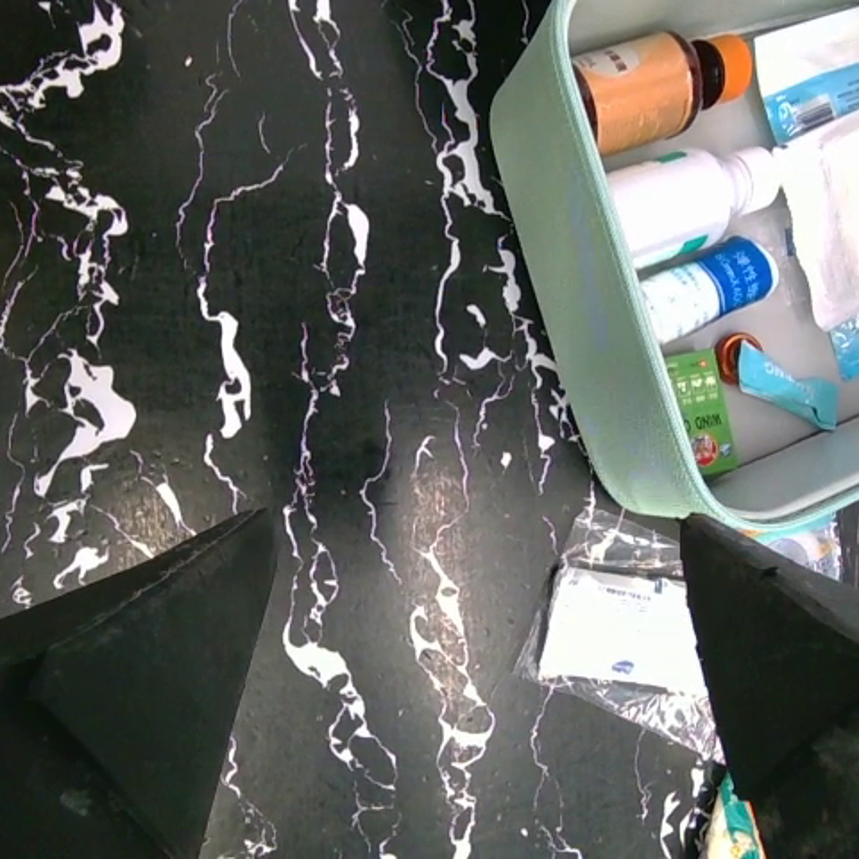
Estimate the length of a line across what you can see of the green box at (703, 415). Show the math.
Actual size ≈ 5.8 cm
Endpoints: (689, 353), (718, 475)
Size in pixels = √((718 - 689)² + (475 - 353)²) = 125 px
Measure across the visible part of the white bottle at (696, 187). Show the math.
Actual size ≈ 4.1 cm
Endpoints: (684, 150), (714, 242)
Size in pixels = √((714 - 684)² + (242 - 150)²) = 97 px
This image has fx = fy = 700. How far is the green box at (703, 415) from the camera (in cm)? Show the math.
Depth = focal length × actual size / size in pixels = 700 × 5.8 / 125 = 32.5 cm
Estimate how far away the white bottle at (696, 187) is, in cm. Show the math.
Depth = focal length × actual size / size in pixels = 700 × 4.1 / 97 = 29.6 cm
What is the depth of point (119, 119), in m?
0.28
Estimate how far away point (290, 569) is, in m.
0.30
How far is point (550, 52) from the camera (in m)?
0.25
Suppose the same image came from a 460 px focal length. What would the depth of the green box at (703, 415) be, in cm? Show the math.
Depth = focal length × actual size / size in pixels = 460 × 5.8 / 125 = 21.3 cm
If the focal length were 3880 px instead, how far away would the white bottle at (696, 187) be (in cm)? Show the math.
Depth = focal length × actual size / size in pixels = 3880 × 4.1 / 97 = 164.0 cm
